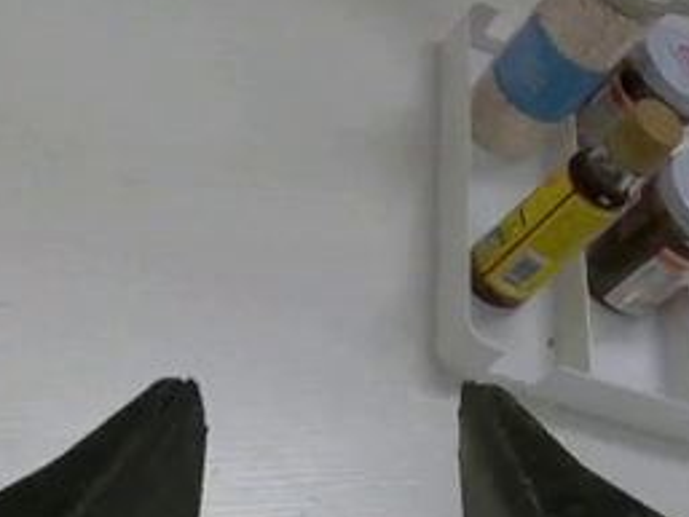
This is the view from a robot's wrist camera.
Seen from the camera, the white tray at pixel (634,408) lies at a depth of 57.7 cm.
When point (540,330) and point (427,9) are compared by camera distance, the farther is point (427,9).
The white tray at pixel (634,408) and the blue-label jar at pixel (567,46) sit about 20.6 cm from each other.
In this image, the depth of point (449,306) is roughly 56.3 cm.
